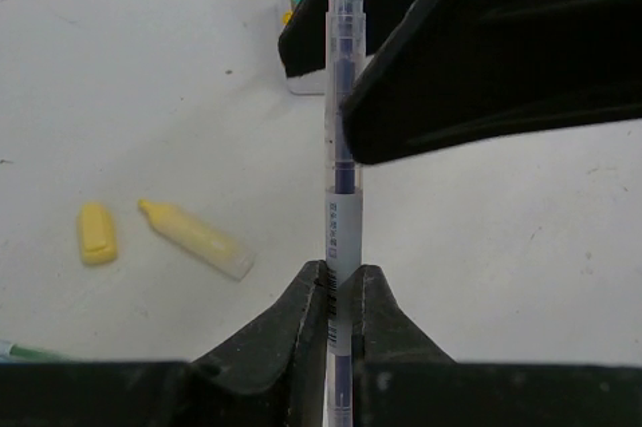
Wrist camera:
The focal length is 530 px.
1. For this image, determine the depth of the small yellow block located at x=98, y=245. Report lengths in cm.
~37.5 centimeters
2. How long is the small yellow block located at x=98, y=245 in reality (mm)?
~47 millimeters
